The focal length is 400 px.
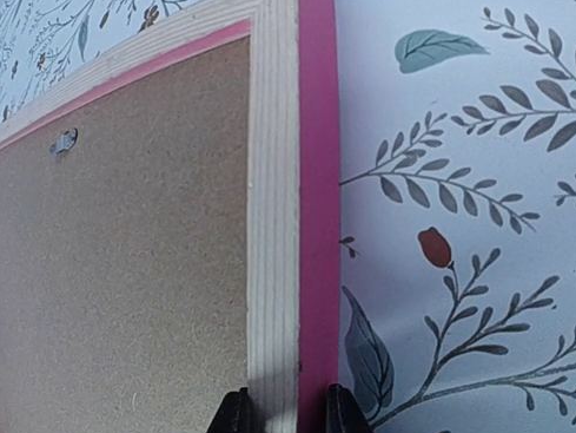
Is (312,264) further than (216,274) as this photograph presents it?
No

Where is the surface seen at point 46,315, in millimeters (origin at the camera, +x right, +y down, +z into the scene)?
(-122, 51, 174)

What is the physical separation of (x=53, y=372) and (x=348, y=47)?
19.7 cm

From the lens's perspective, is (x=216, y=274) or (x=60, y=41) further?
(x=60, y=41)

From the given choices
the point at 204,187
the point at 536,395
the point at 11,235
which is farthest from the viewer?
the point at 11,235

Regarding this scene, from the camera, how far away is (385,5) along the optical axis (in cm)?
9.6

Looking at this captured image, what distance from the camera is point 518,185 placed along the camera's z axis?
0.077 meters

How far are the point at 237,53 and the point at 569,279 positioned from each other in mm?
104

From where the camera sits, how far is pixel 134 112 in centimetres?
13.6

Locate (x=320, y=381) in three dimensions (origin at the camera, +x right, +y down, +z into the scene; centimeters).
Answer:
(0.8, 4.0, 9.1)

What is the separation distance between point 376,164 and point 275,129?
1.04 inches

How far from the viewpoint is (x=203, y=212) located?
0.114 metres

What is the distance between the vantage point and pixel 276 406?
8.6 centimetres

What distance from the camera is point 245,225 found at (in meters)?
0.106

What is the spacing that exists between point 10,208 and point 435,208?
0.244 m

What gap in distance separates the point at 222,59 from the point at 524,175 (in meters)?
0.089

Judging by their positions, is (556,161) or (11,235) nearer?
(556,161)

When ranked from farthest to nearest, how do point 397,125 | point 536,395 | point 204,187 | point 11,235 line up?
point 11,235 > point 204,187 > point 397,125 > point 536,395

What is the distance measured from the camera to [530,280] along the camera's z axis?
0.075m

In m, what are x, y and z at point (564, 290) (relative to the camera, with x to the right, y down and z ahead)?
(0.059, 0.016, 0.070)

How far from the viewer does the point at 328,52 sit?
0.325 ft

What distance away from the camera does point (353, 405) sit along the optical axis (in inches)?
3.28
